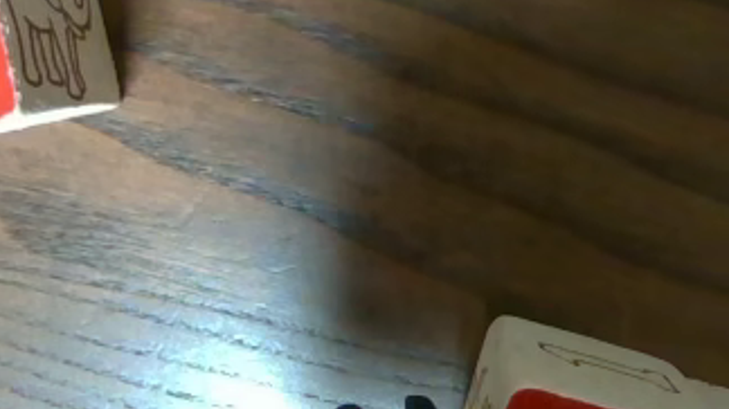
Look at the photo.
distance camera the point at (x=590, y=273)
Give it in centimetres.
11.3 centimetres.

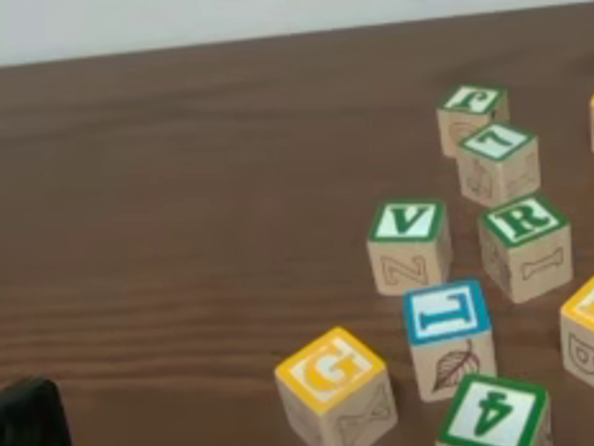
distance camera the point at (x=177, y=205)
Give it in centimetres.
46.8 centimetres.

